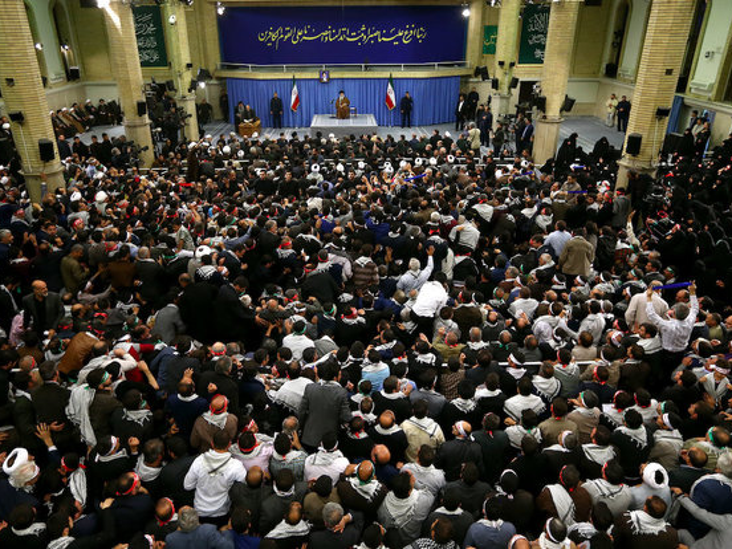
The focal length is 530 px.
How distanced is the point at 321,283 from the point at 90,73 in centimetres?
2074

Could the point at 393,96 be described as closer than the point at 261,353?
No

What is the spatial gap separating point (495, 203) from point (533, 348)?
12.4 ft

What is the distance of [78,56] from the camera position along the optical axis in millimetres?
21072

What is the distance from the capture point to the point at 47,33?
62.6ft

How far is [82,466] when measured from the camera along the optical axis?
145 inches

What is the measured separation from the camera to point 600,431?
11.9 ft

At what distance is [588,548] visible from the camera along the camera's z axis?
3.02m

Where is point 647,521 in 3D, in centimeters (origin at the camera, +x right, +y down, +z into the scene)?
(162, 142, 308)

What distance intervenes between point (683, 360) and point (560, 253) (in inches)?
95.3

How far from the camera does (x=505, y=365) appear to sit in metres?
4.83

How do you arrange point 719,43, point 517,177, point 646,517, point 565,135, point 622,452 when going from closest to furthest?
1. point 646,517
2. point 622,452
3. point 517,177
4. point 719,43
5. point 565,135

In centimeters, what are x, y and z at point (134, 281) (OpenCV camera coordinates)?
(-284, 9, 642)

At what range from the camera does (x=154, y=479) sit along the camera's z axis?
3516 mm

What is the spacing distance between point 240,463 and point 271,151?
32.8 feet

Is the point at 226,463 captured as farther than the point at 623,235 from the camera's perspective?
No

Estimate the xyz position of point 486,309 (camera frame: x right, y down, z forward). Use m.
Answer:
(1.28, 0.37, 5.67)

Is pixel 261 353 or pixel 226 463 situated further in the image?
pixel 261 353

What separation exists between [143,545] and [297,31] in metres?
21.0

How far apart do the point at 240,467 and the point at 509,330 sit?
3.06 meters

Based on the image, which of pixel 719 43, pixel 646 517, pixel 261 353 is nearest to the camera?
pixel 646 517

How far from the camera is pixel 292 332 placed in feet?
16.6

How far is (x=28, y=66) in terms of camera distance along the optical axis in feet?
31.2
